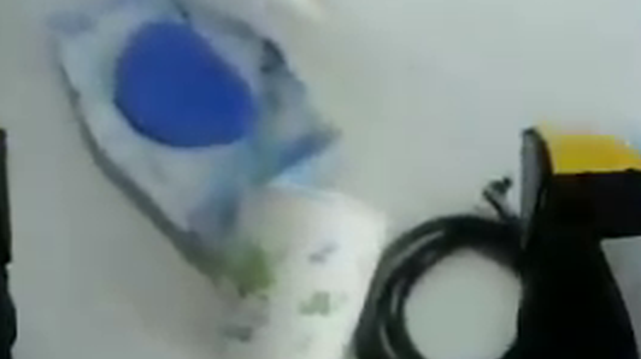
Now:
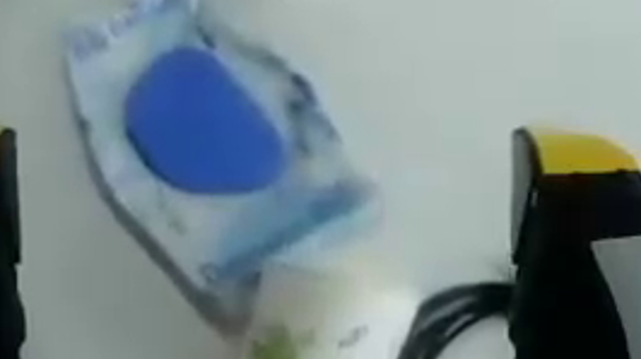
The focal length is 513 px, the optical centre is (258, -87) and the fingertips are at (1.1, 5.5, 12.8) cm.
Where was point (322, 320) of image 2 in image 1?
[293, 238]
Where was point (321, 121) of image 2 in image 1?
[291, 79]
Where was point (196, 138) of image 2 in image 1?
[176, 99]
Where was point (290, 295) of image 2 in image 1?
[261, 215]
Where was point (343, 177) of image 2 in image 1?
[312, 126]
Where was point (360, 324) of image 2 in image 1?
[329, 240]
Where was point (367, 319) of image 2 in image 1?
[335, 236]
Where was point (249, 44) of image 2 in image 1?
[223, 16]
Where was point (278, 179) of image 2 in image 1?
[251, 131]
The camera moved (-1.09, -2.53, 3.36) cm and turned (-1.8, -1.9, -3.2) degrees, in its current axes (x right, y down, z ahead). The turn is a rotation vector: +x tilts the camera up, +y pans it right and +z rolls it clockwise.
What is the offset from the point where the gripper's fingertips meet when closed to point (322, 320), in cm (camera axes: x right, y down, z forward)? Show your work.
Same point in image 1: (293, 238)
Lens distortion: too large to triangulate
Depth: about 14.0 cm
Right of the camera: about 2.3 cm
Down from the camera: about 14.6 cm
Offset = (right, down, depth) - fingertips = (2.3, 14.6, 14.0) - (1.1, 5.5, 12.8) = (1.2, 9.1, 1.2) cm
Between the fingers? no
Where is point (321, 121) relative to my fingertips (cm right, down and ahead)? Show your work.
Same point in image 1: (291, 79)
Lens distortion: too large to triangulate
Depth: about 27.4 cm
Right of the camera: about 3.6 cm
Down from the camera: about 11.9 cm
Offset = (right, down, depth) - fingertips = (3.6, 11.9, 27.4) - (1.1, 5.5, 12.8) = (2.5, 6.4, 14.6) cm
Between the fingers? no
